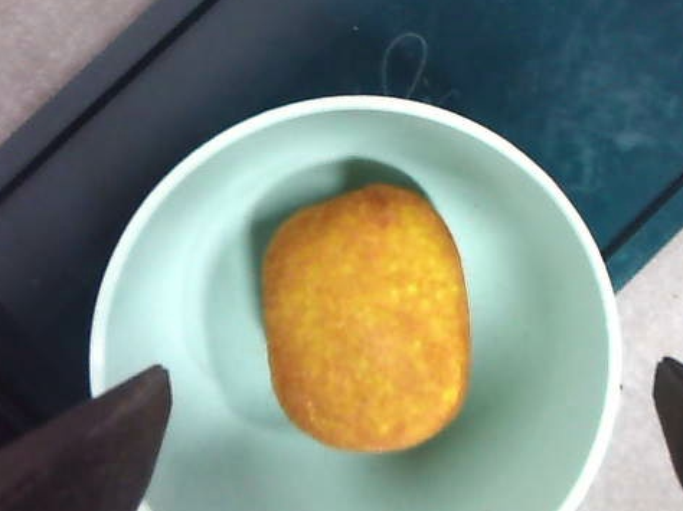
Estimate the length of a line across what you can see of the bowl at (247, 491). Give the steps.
Physical span ≈ 12.3 cm
Edges: (92, 331), (617, 331)
Apparent span = 617 - 92 = 525 px
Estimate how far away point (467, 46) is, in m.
0.211
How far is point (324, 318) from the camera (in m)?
0.161
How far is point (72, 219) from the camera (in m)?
0.205
